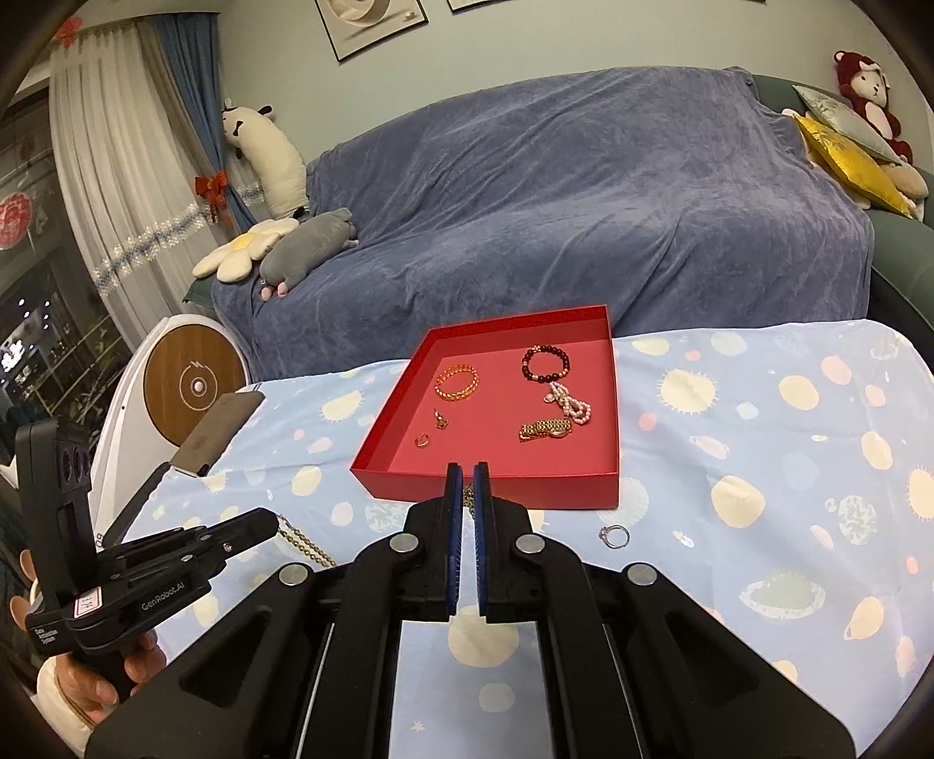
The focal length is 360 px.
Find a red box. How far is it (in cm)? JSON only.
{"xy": [504, 399], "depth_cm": 40.5}
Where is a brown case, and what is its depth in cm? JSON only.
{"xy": [232, 409], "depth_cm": 58.1}
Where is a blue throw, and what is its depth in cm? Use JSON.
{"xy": [659, 196], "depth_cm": 80.2}
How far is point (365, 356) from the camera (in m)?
1.074
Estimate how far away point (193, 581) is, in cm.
10.5
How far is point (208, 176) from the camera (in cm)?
123.6
